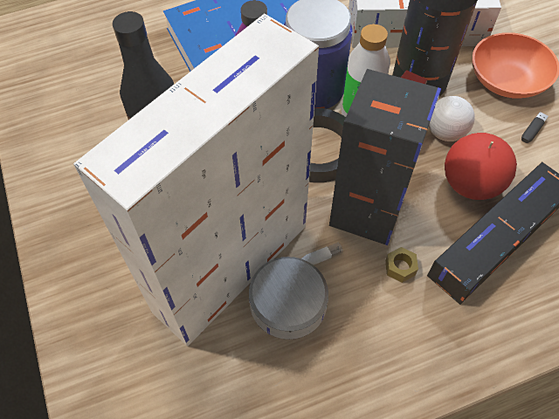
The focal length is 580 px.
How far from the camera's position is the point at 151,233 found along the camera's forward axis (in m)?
0.420

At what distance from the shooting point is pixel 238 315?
643 mm

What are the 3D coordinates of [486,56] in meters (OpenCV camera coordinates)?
(0.287, -0.213, 0.825)

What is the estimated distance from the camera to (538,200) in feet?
2.204

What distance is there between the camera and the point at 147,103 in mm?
611

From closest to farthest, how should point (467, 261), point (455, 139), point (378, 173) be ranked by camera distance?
point (378, 173) → point (467, 261) → point (455, 139)

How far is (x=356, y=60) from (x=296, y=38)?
0.254 m

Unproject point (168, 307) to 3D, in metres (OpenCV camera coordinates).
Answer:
(-0.103, 0.091, 0.535)

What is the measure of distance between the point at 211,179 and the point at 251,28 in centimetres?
12.6

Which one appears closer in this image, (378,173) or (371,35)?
(378,173)

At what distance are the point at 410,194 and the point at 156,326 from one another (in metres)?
0.342

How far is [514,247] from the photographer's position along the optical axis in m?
0.642

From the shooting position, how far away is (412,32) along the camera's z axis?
71.9 cm

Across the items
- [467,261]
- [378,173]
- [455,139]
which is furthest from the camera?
[455,139]

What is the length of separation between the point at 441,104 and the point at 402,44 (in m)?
0.094

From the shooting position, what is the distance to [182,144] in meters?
0.404

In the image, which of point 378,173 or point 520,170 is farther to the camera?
point 520,170

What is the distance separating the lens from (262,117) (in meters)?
0.449

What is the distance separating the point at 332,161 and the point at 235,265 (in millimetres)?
204

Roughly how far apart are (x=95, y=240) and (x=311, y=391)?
0.308m

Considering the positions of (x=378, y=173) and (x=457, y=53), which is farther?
(x=457, y=53)

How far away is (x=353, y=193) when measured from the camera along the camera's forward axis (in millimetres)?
623

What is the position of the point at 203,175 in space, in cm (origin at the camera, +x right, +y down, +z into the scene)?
(-5.7, -2.5, 43.0)
